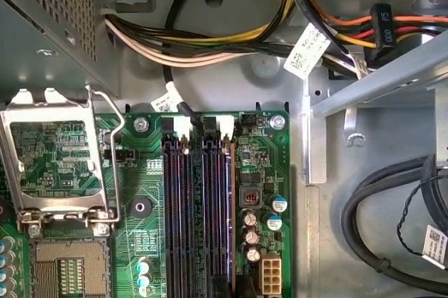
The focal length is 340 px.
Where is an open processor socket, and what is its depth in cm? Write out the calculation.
Location: (71, 272)
Edge pixels: (34, 279), (110, 277)
Apparent size = √((110 − 34)² + (279 − 277)²) = 76 px
Real size ≈ 4.1 cm
Distance = focal length × real size / apparent size = 340 × 4.1 / 76 = 18.3 cm
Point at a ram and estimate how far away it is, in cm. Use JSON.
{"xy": [226, 218], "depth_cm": 17.2}
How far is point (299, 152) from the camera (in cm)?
19.1
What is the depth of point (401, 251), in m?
0.199
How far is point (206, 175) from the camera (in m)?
0.175
